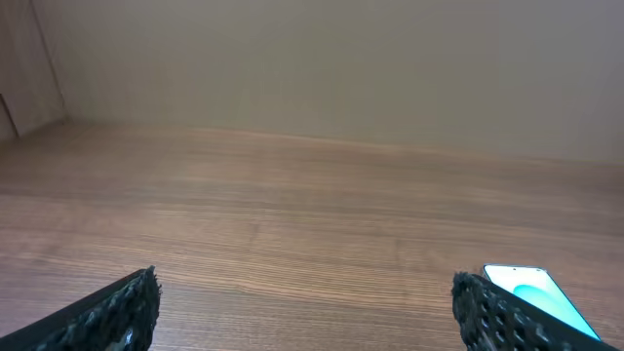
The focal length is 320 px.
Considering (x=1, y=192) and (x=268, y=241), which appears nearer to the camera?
(x=268, y=241)

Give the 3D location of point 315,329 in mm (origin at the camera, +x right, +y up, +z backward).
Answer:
(2, -133, -274)

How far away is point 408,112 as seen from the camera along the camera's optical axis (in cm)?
59.6

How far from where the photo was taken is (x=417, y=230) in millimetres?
401

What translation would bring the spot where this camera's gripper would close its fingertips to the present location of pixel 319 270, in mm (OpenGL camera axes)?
(8, -65, -237)

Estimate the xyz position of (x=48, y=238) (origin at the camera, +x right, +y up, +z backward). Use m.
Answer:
(-0.293, -0.069, -0.346)

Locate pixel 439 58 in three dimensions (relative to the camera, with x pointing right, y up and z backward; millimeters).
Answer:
(219, 204, -545)

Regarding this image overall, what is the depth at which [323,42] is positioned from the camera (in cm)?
54.6

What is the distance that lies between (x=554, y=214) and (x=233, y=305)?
460 mm

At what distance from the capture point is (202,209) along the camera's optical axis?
41.3cm

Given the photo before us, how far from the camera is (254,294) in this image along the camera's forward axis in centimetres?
30.0

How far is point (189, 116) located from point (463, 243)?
540mm

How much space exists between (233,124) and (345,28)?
0.917 feet

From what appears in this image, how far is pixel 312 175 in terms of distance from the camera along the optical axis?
50.8 cm

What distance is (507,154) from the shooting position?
62.3 centimetres

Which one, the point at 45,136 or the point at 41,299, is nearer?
the point at 41,299

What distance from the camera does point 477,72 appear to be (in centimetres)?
55.1

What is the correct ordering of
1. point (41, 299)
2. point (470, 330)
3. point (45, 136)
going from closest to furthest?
point (470, 330) < point (41, 299) < point (45, 136)

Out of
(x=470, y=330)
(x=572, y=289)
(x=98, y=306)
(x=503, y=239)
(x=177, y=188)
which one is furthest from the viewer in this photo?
(x=177, y=188)

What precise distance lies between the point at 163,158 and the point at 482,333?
1.758 ft

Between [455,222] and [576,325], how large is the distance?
0.163 m

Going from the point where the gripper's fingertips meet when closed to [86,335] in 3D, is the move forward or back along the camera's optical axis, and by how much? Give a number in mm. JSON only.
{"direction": "back", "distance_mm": 29}

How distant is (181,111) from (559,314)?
653 mm

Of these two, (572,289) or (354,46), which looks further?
(354,46)

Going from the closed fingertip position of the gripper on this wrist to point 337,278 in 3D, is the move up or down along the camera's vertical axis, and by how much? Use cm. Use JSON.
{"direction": "down", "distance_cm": 7.1}

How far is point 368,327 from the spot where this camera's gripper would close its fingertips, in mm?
214

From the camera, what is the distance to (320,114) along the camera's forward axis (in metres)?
0.613
